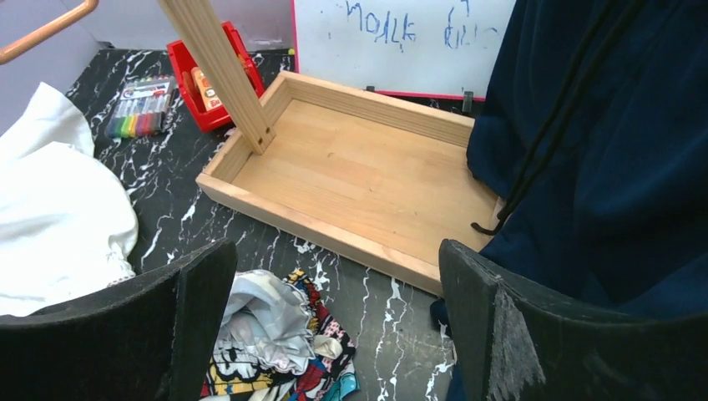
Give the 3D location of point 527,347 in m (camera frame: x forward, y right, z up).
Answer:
(0.075, 0.036, -0.030)

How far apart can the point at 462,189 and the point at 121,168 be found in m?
0.55

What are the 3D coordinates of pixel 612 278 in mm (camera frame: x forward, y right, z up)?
(203, 146, -42)

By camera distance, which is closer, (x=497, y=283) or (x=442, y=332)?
(x=497, y=283)

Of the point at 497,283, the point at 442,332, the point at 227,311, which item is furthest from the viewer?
the point at 442,332

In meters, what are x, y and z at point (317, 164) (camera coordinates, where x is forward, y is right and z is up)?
(0.547, -0.056, 0.059)

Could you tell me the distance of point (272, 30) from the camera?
0.67m

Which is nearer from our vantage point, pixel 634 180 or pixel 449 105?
pixel 634 180

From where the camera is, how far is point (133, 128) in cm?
62.9

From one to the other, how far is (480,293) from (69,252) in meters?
0.57

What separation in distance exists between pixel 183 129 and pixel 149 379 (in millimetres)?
621

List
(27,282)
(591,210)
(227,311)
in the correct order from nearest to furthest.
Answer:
1. (591,210)
2. (227,311)
3. (27,282)

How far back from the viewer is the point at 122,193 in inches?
21.70

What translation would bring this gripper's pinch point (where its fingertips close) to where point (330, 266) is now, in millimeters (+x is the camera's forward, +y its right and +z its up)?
(324, -24, -63)

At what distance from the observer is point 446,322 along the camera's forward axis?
1.375ft

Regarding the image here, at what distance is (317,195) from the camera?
0.52 meters

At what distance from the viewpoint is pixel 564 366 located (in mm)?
62

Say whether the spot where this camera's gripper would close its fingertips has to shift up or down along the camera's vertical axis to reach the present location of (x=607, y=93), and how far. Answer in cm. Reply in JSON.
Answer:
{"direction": "up", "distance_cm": 8.7}

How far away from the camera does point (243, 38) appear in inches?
27.17

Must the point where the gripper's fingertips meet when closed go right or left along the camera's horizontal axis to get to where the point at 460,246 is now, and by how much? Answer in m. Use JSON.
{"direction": "right", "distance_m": 0.045}

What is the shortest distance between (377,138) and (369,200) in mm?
109

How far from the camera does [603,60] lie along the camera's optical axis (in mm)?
219

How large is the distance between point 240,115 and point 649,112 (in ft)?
1.47

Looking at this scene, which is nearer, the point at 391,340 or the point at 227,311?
the point at 227,311

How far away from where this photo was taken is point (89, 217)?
0.52 metres

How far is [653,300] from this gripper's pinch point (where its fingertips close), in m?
0.14

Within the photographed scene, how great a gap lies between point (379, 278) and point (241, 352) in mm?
180
